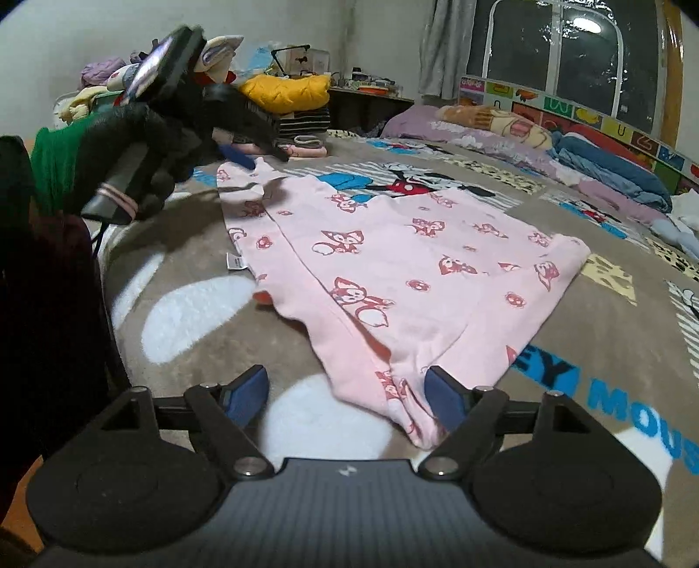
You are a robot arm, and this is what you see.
depth to the dark glove at 109,138 (inches) = 6.4
estimated depth of the bed at 589,349 (inches) = 7.6
front-most of point 466,287, point 312,206 = point 466,287
point-to-point distance point 525,69–the dark glove at 109,138 (inches) = 78.7
the pink garment at 393,266 camera depth (inches) = 9.7
camera range to point 170,263 (inches) = 9.2
